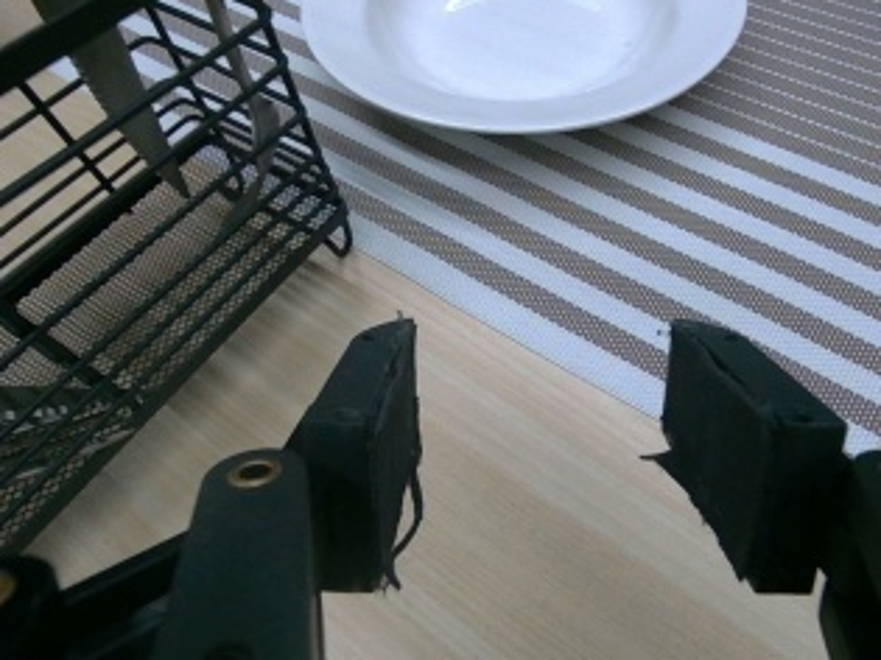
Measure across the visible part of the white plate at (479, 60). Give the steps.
Actual size ≈ 16.9 cm
Edge pixels: (323, 61), (717, 61)
Apparent size = 717 - 323 = 394 px
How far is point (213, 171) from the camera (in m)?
0.280
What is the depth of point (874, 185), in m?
0.261
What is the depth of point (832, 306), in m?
0.230
